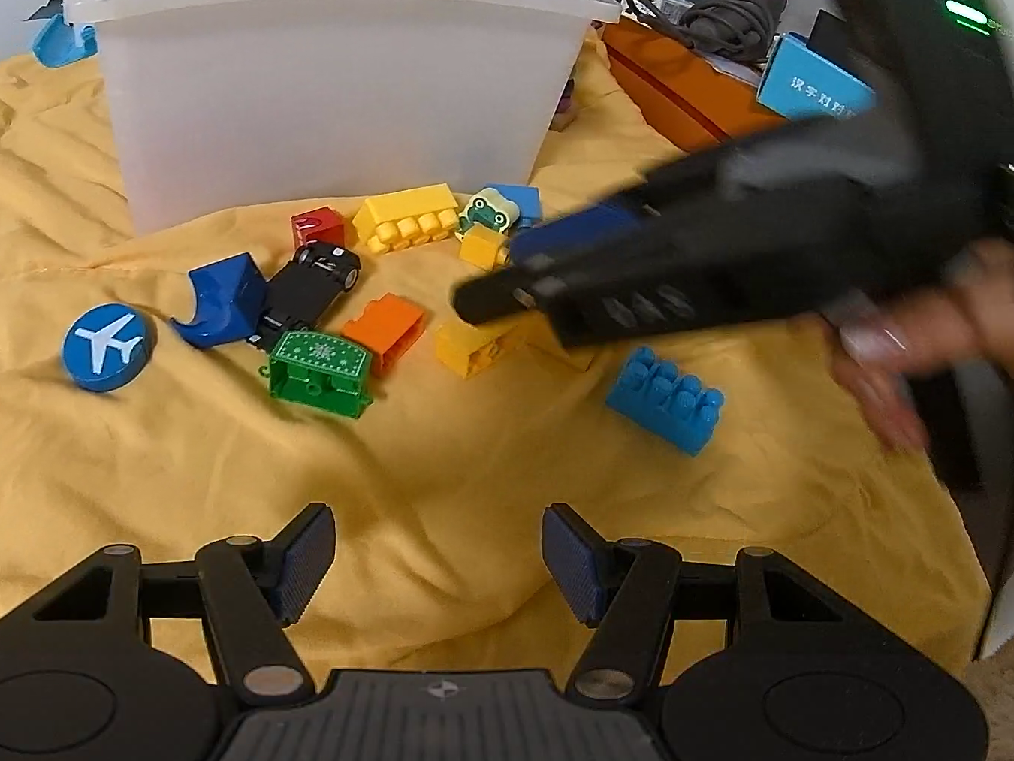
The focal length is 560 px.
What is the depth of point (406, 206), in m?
0.250
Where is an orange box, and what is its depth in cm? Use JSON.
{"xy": [686, 81], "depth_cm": 39.7}
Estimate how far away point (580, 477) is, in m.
0.199
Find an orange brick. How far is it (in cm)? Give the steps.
Position in the image: (386, 329)
Edge pixels: (366, 304), (406, 352)
Apparent size = sqrt((406 - 366)^2 + (352 - 304)^2) = 62 px
Physical size: about 2.5 cm
Depth = focal length * physical size / apparent size = 560 * 2.5 / 62 = 22.6 cm
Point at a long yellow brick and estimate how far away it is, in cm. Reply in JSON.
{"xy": [412, 216], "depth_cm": 25.0}
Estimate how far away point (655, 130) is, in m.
0.447
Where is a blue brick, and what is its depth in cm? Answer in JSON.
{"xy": [664, 400], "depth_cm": 21.3}
